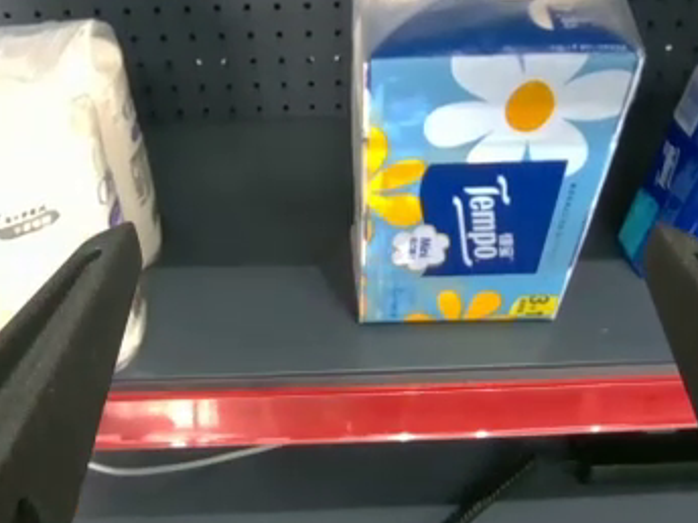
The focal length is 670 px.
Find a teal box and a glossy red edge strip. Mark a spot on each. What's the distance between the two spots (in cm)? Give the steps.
Teal box: at (498, 76), depth ≈ 31.4 cm
Glossy red edge strip: at (386, 412), depth ≈ 42.9 cm
Difference across the image ≈ 19.0 cm
Depth difference = 42.9 − 31.4 = 11.5 cm
Total distance = √(difference across the image² + depth difference²) = √(19.0² + 11.5²) = 22.2 cm
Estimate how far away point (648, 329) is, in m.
0.444
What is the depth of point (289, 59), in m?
0.566
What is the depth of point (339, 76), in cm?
57.6
